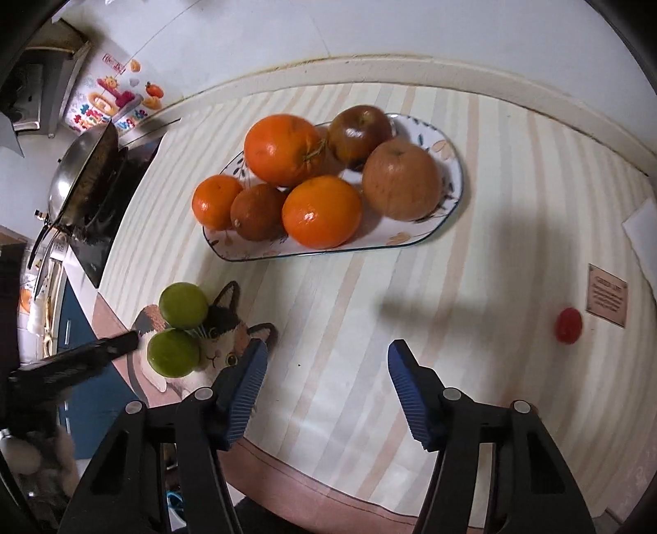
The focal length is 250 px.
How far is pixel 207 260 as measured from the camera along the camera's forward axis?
0.289m

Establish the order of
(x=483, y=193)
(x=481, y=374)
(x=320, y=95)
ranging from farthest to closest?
1. (x=320, y=95)
2. (x=483, y=193)
3. (x=481, y=374)

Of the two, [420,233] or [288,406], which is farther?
[288,406]

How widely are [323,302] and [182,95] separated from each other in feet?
1.885

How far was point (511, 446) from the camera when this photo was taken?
45 millimetres

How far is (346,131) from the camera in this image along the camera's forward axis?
0.192 m

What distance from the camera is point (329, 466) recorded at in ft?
0.604

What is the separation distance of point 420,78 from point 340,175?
0.656ft

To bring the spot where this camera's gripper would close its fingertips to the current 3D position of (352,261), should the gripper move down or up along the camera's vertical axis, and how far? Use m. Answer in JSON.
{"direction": "up", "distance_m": 0.052}

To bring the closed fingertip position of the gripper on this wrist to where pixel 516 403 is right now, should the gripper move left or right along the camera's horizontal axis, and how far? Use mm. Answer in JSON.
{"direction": "right", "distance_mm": 62}

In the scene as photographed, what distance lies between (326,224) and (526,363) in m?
0.202

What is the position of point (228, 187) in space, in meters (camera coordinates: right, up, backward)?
(-0.099, 0.092, -0.231)

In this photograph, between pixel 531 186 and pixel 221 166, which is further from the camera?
pixel 221 166

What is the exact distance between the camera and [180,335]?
23.4 centimetres

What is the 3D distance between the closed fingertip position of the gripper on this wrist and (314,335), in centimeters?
9.4

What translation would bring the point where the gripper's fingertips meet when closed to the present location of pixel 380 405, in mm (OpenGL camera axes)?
(44, -67, -58)

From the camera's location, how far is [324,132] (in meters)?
0.245

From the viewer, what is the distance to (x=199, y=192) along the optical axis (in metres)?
0.229

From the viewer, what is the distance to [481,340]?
0.570ft

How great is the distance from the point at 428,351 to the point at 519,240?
5.21 inches

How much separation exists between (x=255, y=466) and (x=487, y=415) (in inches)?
9.53

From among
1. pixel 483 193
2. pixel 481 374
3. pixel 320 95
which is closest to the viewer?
pixel 481 374

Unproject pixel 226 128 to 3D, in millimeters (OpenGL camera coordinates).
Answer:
(-176, 265, -363)

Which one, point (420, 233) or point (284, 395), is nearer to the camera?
point (420, 233)

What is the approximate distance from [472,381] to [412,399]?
0.132 meters

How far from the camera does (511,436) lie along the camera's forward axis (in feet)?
0.156

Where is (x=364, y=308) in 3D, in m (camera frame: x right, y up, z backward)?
(0.032, -0.025, -0.213)
